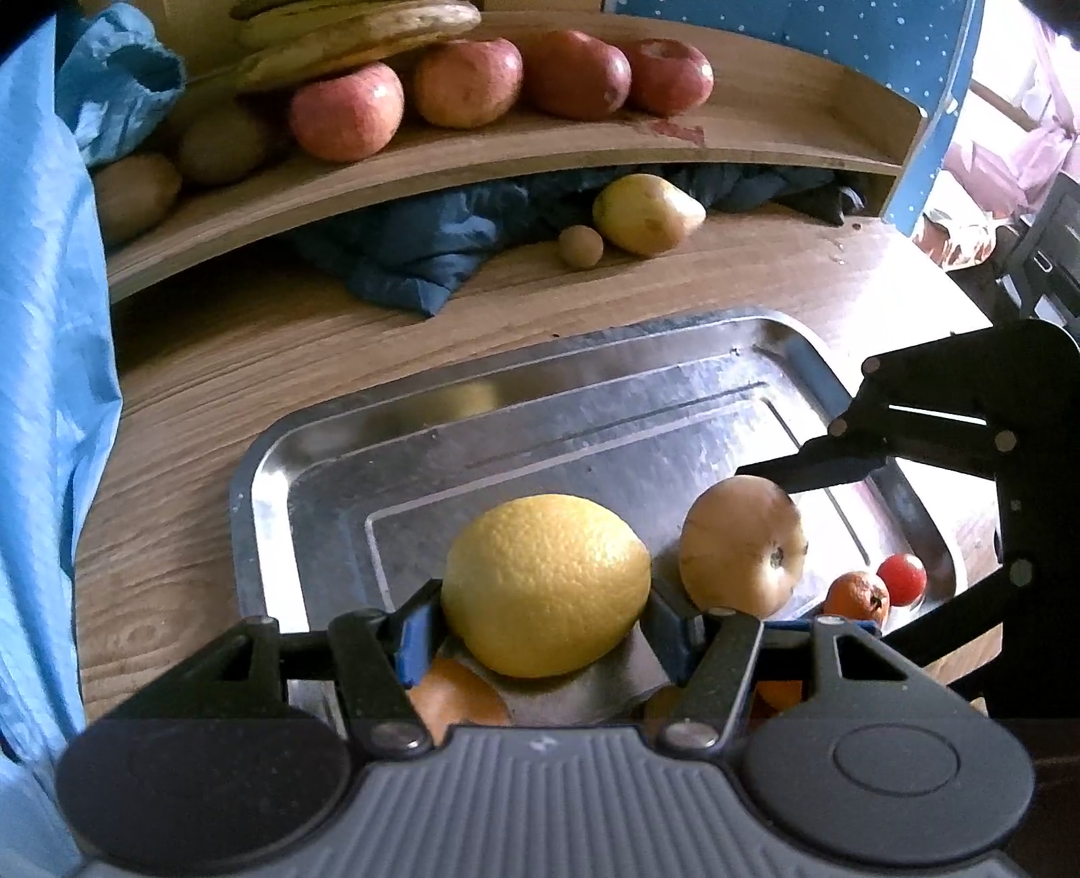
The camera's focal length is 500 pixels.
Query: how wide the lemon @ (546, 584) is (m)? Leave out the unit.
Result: 0.057
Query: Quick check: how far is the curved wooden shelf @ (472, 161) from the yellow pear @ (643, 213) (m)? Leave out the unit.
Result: 0.099
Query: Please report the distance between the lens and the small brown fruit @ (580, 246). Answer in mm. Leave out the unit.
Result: 264
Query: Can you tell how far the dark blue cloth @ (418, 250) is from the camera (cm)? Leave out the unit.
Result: 24.1
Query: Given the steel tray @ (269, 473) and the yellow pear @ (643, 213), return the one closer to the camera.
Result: steel tray
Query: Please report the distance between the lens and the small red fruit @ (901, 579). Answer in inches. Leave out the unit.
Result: 6.7
